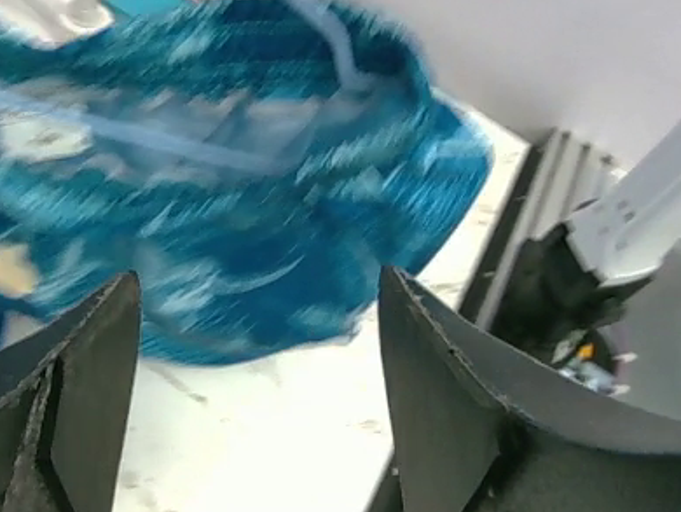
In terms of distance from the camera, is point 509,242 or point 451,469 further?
point 509,242

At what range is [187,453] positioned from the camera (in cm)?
53.4

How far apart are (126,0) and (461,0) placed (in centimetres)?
40.6

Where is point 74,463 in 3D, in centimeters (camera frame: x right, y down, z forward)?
(-3.8, 3.0, 9.7)

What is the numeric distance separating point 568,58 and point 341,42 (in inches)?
27.37

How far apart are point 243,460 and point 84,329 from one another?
0.469m

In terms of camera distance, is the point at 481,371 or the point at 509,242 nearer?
the point at 481,371

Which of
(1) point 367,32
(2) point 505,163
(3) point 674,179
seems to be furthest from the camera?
(2) point 505,163

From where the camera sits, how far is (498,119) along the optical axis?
93.5 cm

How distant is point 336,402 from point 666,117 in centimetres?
54.6

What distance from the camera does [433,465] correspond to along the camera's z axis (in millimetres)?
104

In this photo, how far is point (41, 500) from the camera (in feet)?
0.272

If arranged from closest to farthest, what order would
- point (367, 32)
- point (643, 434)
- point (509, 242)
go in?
1. point (643, 434)
2. point (367, 32)
3. point (509, 242)

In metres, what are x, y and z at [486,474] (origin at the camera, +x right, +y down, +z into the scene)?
(0.016, 0.024, 0.080)

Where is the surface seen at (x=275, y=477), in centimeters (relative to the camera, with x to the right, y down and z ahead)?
(-5.3, 17.3, 55.1)

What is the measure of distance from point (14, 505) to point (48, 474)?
0.011 metres

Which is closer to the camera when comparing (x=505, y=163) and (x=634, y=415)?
(x=634, y=415)

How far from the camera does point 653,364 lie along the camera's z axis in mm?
764

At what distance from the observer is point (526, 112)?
0.914 metres

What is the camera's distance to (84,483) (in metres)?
0.103

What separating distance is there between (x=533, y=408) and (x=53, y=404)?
0.059 meters

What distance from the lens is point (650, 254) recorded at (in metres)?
0.560

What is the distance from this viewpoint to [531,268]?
691 millimetres
